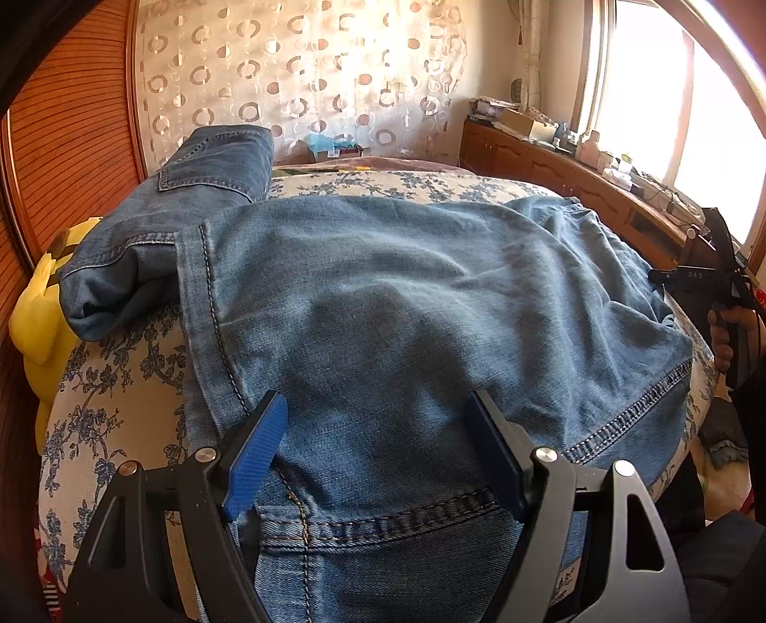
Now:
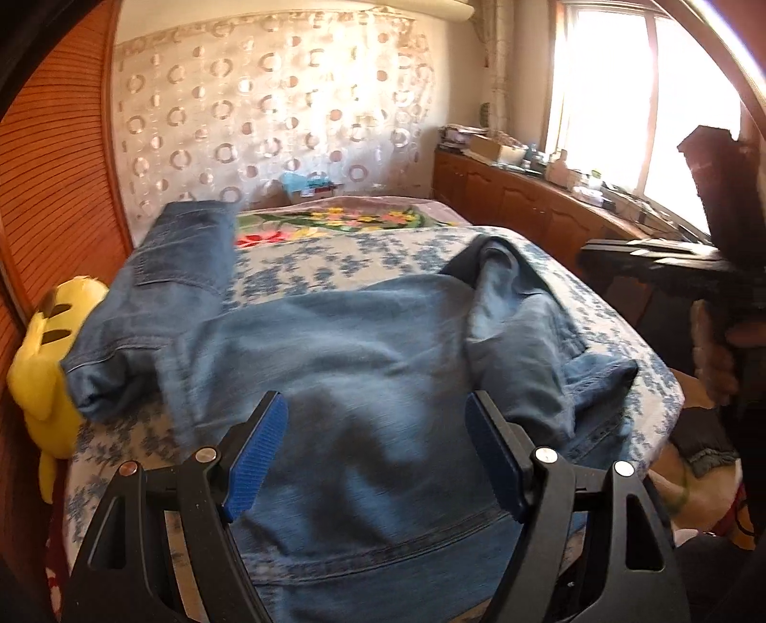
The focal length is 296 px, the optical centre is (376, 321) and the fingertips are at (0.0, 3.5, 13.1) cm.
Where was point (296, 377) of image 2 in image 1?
[351, 273]
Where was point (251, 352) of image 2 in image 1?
[295, 241]
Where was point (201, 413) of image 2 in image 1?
[226, 310]
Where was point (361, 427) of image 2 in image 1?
[435, 336]
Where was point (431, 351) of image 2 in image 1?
[498, 270]
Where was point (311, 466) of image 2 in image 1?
[370, 385]
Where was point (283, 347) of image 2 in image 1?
[335, 238]
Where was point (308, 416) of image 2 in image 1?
[367, 320]
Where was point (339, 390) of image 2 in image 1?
[405, 291]
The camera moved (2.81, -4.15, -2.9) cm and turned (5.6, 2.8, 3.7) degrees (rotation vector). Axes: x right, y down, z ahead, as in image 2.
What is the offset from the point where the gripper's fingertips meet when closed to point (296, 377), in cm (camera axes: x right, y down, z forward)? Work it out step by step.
In image 1: (351, 273)
Lens distortion: small
Corrected for the turn = (351, 273) rotated by (-5.6, -2.8, -3.7) degrees = (335, 304)
Disparity in y = 304 - 377 = -73 px
Pixels from centre = 304 - 321 = -17 px
Depth = (focal length * move down - pixels from centre * move ahead) / disparity = (296 * (-4.15) - (-17) * (-2.9)) / (-73) = (-1228.4 - 49.3) / (-73) = -1277.7 / (-73) = 17.5 cm
Right of the camera: about -4.9 cm
Down from the camera: about 3.5 cm
From the fingertips = (right, down, depth) - fingertips = (-4.9, 3.5, 17.5) - (0.0, 3.5, 13.1) = (-4.9, 0.0, 4.4) cm
Between the fingers? no
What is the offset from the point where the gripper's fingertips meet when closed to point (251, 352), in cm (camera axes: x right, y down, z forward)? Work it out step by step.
In image 1: (295, 241)
Lens distortion: small
Corrected for the turn = (295, 241) rotated by (-5.6, -2.8, -3.7) degrees = (277, 276)
Disparity in y = 276 - 352 = -76 px
Pixels from centre = 276 - 321 = -45 px
Depth = (focal length * move down - pixels from centre * move ahead) / disparity = (296 * (-4.15) - (-45) * (-2.9)) / (-76) = (-1228.4 - 130.5) / (-76) = -1358.9 / (-76) = 17.9 cm
Right of the camera: about -8.1 cm
Down from the camera: about 2.0 cm
From the fingertips = (right, down, depth) - fingertips = (-8.1, 2.0, 17.9) - (0.0, 3.5, 13.1) = (-8.1, -1.5, 4.8) cm
Between the fingers? no
